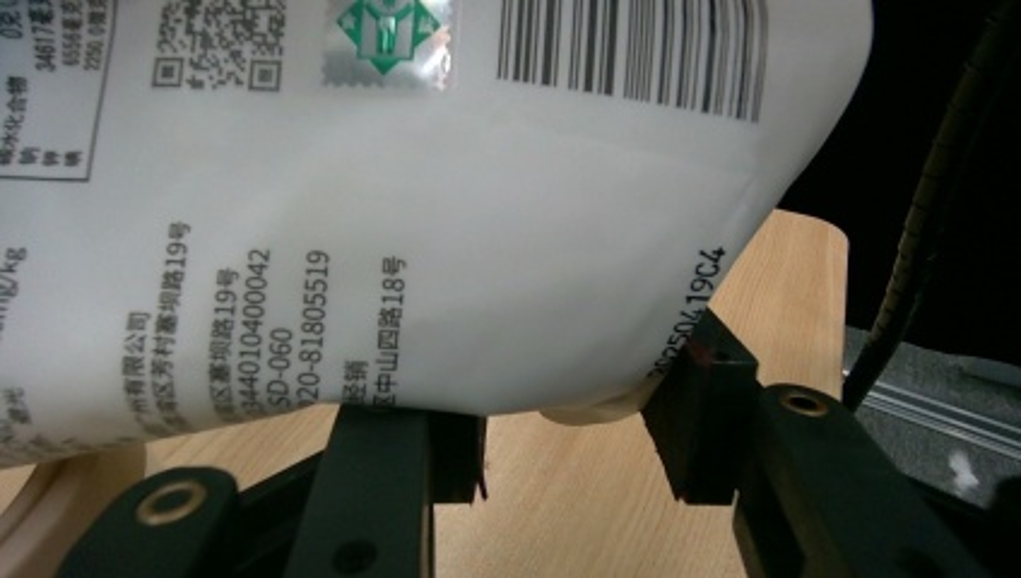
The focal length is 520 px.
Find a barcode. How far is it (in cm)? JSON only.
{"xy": [668, 54], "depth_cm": 6.2}
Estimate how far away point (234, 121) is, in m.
0.061
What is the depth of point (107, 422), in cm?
6.3
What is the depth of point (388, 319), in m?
0.063
